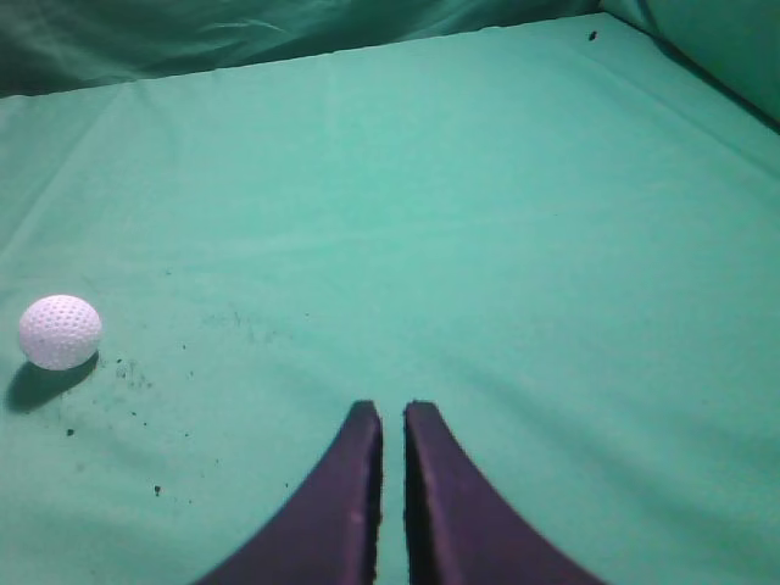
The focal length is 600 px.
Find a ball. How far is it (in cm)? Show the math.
Position in the image: (60, 330)
Edge pixels: (60, 295), (60, 371)
Apparent size = 371 - 295 = 76 px
Actual size ~ 4.0 cm
Distance = focal length * actual size / apparent size = 600 * 4.0 / 76 = 31.6 cm
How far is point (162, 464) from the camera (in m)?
0.273
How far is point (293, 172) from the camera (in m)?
0.485
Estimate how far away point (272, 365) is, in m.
0.315
